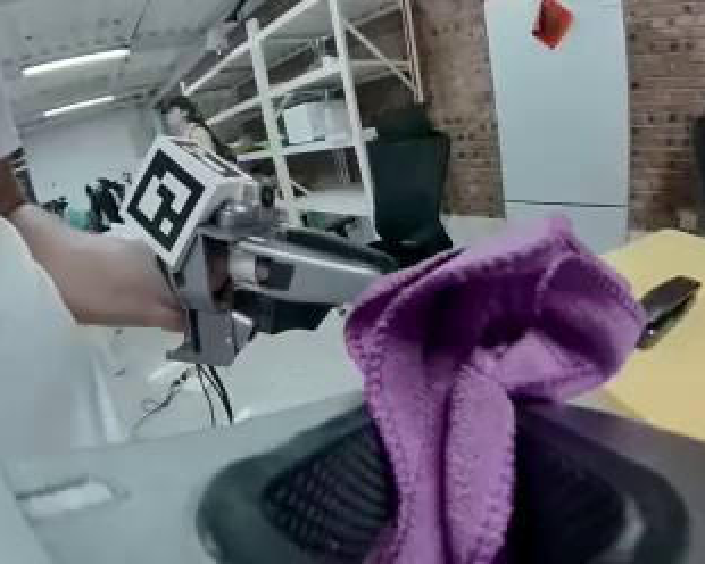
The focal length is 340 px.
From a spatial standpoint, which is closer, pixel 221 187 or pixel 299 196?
pixel 221 187

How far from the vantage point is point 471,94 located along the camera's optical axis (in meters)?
1.753

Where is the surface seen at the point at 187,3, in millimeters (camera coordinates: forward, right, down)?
(3081, -2016, -2924)

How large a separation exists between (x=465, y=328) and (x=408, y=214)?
1.585 metres

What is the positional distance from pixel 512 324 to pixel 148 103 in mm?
7145

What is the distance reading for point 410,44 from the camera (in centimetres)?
180.3

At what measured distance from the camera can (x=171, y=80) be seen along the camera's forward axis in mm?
5126

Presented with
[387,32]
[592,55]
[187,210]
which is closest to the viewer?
[187,210]

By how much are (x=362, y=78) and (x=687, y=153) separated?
2.041 meters

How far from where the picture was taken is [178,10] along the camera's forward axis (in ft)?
10.493

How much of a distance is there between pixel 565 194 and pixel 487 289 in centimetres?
129.4

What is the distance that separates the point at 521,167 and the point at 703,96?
3.134ft

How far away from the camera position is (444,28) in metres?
1.671

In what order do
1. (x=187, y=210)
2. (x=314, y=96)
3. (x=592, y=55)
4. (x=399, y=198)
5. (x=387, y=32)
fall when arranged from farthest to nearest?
(x=314, y=96)
(x=387, y=32)
(x=399, y=198)
(x=592, y=55)
(x=187, y=210)

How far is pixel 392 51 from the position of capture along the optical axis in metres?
1.994

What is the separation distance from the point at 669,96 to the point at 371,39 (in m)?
1.927

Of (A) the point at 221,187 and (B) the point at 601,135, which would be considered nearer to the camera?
(A) the point at 221,187

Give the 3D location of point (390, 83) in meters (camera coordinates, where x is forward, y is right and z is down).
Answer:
(2.126, 0.206, -1.363)

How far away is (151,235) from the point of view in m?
0.219

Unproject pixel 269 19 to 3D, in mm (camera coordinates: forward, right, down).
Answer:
(2839, -942, -2471)

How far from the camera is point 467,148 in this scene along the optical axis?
6.387 feet

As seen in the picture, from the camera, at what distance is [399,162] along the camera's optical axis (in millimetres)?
1612

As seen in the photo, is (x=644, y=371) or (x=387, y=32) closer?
(x=644, y=371)
